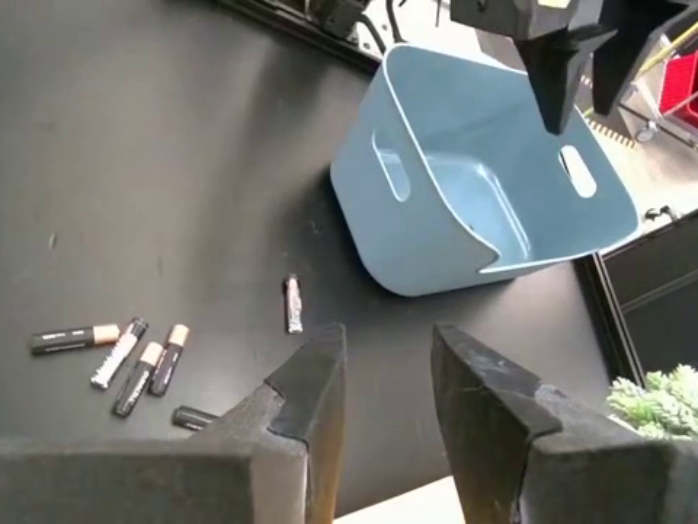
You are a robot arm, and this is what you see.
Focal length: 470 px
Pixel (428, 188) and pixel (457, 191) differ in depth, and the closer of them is pixel (428, 188).
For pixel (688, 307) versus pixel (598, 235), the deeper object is pixel (688, 307).
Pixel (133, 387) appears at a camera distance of 259 mm.
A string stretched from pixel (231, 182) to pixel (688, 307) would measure 1381 mm.
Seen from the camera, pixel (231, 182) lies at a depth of 371 mm.
